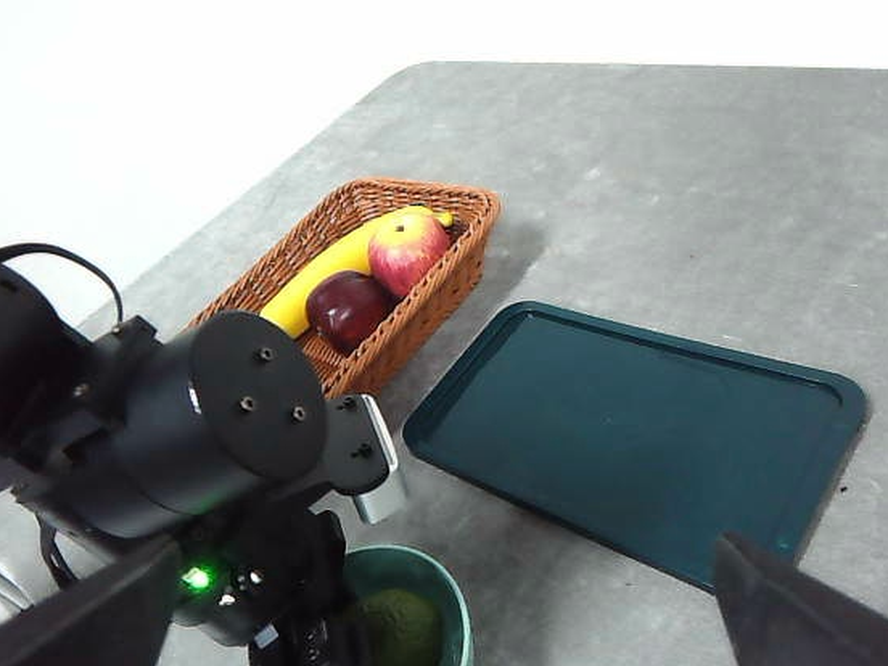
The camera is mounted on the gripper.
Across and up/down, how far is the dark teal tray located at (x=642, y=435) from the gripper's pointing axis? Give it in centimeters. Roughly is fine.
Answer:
The in-plane displacement from the gripper axis to the dark teal tray located at (x=642, y=435) amounts to 13 cm right and 13 cm down.
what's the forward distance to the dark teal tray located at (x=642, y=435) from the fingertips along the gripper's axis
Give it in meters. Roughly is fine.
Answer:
The forward offset of the dark teal tray located at (x=642, y=435) from the gripper's fingertips along the gripper's axis is 0.32 m.
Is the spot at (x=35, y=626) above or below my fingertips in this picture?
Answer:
In the picture, the spot at (x=35, y=626) is below the fingertips.
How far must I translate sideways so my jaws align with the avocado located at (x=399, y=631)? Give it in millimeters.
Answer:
I need to move sideways to line up with the avocado located at (x=399, y=631), and the move is 24 mm left.
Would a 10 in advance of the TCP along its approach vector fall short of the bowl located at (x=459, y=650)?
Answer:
no
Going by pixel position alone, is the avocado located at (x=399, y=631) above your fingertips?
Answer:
No.
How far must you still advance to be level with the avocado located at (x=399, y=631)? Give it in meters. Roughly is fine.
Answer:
The axial distance from the jaws to the avocado located at (x=399, y=631) is 0.19 m.
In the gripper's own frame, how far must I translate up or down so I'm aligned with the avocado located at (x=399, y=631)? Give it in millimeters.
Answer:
The up/down offset of the avocado located at (x=399, y=631) from the tool axis, in the gripper frame, is 177 mm down.
